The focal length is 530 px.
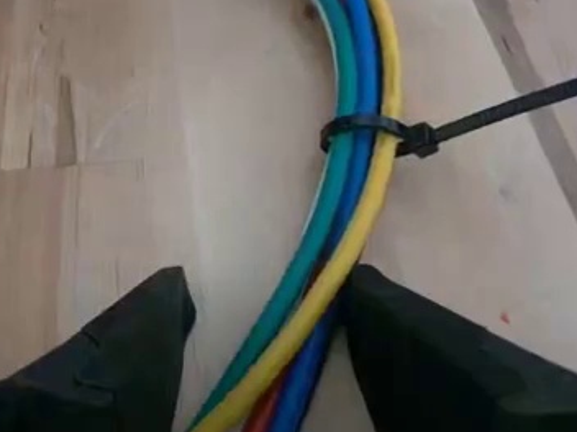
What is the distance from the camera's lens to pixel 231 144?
127 millimetres

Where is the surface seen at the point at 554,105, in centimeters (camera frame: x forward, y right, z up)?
(14.3, 6.7, 2.8)

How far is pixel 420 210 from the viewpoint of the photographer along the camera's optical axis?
0.126m

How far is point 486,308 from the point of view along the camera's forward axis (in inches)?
4.64

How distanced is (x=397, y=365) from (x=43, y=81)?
0.106 meters

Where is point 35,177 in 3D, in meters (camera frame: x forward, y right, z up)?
(0.116, -0.059, 0.009)

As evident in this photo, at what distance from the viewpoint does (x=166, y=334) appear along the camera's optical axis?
8.2 centimetres

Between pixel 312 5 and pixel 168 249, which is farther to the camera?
pixel 312 5

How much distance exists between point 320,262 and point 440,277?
27 mm

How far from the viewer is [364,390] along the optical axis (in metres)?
0.098

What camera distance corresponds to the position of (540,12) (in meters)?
0.158

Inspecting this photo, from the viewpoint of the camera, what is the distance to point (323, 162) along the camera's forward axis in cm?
12.8

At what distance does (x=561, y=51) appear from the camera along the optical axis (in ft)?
0.499

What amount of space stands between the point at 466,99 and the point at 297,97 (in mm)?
43

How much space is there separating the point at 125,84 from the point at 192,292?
5.7 cm

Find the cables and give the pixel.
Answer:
[263, 373]

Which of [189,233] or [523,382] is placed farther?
[189,233]
